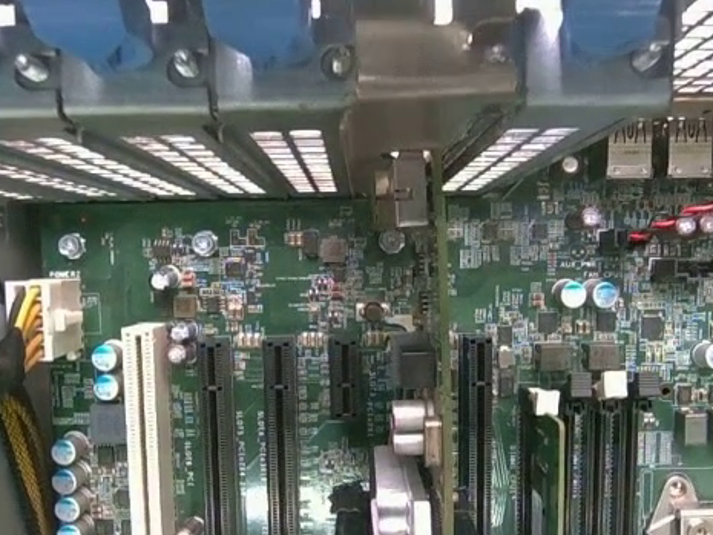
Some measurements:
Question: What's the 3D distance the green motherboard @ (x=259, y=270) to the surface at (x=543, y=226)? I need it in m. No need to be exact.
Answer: Around 0.09 m, point to point.

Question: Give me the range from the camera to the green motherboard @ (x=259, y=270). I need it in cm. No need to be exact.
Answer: Around 19 cm.

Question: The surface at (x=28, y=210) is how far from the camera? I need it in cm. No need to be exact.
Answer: It's about 19 cm away.

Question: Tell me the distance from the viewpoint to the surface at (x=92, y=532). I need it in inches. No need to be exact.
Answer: About 7 in.

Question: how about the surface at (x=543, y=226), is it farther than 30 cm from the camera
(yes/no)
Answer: no

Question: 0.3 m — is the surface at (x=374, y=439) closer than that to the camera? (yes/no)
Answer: yes

